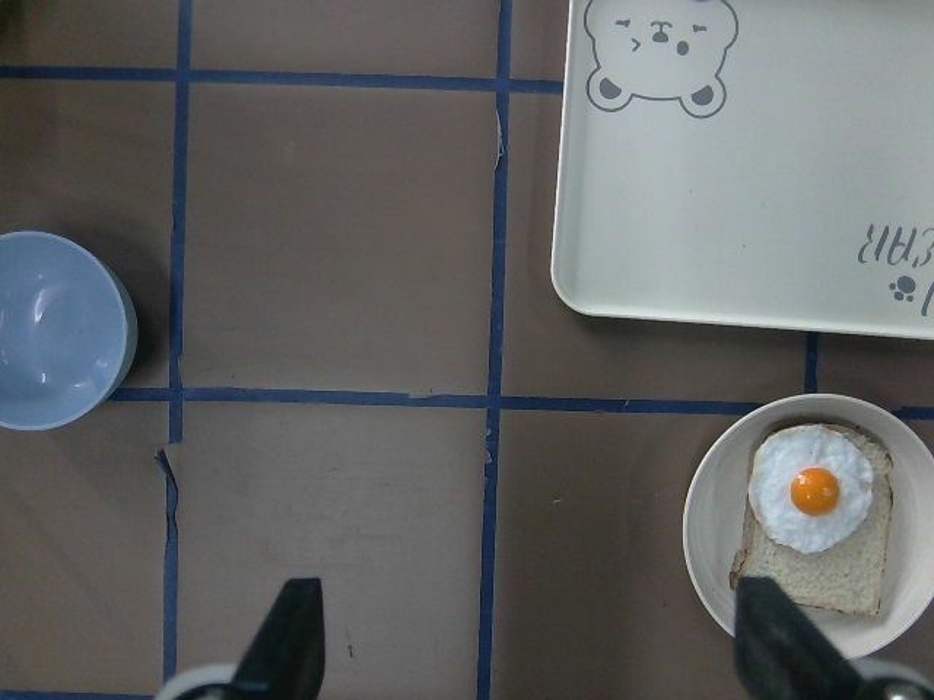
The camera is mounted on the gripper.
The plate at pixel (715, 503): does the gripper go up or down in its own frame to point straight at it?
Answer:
down
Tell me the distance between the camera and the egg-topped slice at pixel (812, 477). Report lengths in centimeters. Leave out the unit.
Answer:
48.2
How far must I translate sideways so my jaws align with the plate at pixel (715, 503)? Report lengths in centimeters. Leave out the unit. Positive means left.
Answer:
-17.1
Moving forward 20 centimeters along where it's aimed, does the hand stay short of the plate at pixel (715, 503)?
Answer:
yes
